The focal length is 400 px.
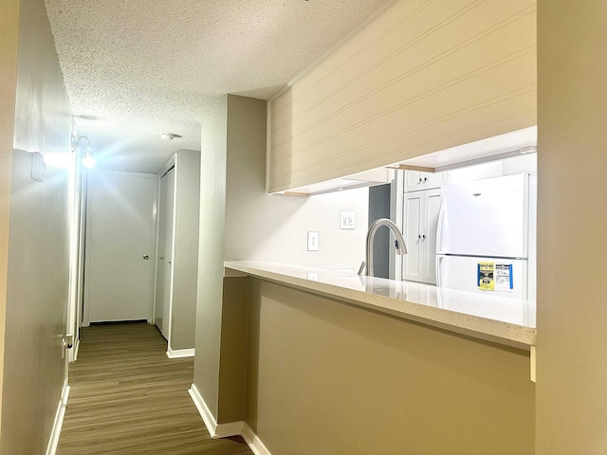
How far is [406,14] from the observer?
4.69ft

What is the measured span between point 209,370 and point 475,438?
219 cm

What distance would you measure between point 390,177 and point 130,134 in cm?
278

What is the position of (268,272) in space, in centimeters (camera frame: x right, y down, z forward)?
(-16, 21, 191)

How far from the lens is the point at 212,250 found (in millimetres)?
2842

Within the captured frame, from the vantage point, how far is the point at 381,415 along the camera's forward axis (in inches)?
54.2

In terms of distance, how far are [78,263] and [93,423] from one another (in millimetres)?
1953

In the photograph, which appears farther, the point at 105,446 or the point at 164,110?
the point at 164,110

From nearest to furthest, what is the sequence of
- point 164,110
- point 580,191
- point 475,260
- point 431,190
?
1. point 580,191
2. point 164,110
3. point 475,260
4. point 431,190

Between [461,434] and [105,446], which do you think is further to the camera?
[105,446]

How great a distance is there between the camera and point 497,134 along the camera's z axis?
3.53 feet

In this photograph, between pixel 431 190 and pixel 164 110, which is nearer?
pixel 164 110

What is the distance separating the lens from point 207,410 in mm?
2852

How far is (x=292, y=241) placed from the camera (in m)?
2.78

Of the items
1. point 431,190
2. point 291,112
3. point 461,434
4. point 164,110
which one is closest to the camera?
point 461,434

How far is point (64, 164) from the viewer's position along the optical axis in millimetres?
2438

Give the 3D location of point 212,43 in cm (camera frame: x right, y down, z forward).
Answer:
(-43, -87, 191)

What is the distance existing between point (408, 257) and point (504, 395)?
3611 millimetres

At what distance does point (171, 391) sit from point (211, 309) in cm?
104

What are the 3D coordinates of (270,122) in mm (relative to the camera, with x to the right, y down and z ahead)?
(-220, -703, 2701)

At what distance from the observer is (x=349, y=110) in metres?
1.76

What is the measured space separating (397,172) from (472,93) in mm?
3641

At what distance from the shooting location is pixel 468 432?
1.04 m
